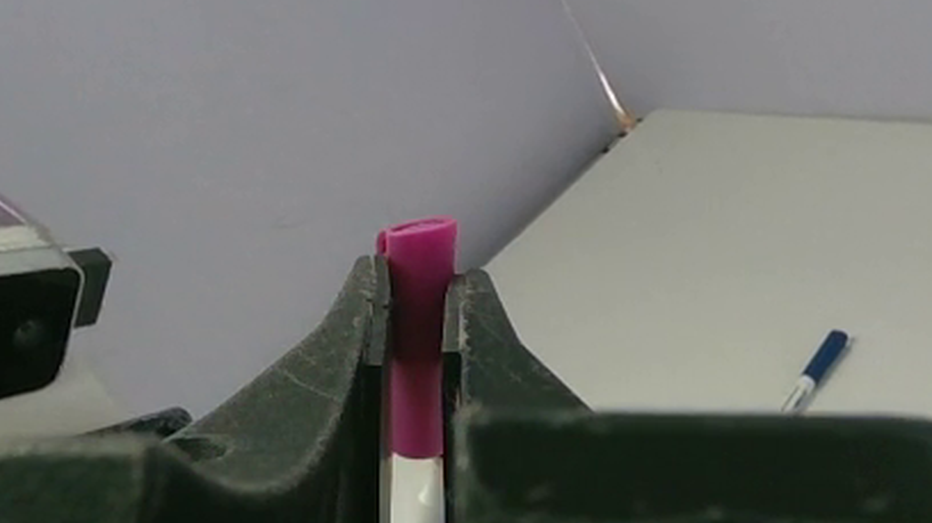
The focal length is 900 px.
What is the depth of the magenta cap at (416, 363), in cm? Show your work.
True size: about 3.5 cm
Endpoints: (416, 222), (416, 457)
Size in pixels = 457 - 222 = 235 px
Depth = focal length * true size / size in pixels = 900 * 3.5 / 235 = 13.4 cm
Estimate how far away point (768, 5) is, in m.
0.784
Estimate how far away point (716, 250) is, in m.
0.730
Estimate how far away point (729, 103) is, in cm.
90.3
